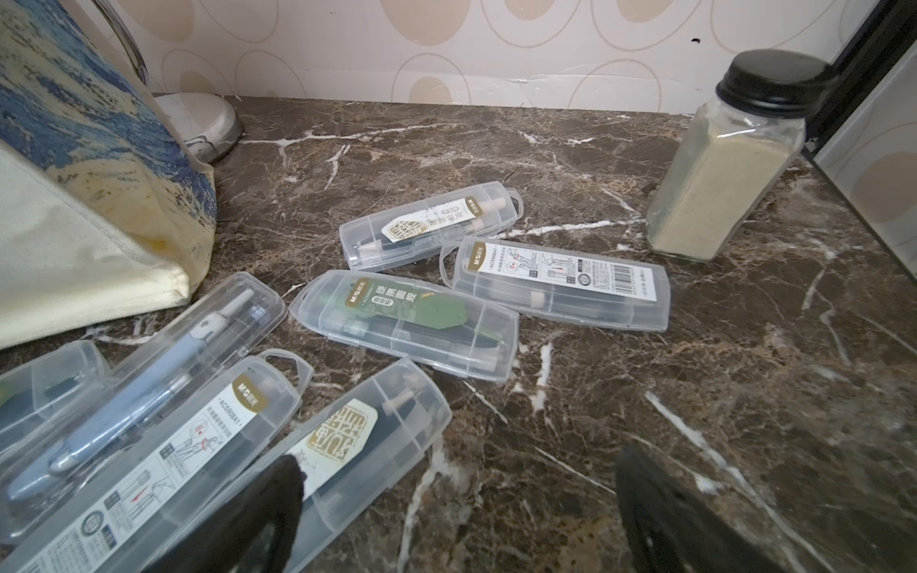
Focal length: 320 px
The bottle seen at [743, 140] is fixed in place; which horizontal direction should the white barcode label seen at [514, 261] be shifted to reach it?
right

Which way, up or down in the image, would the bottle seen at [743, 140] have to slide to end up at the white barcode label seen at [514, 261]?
down

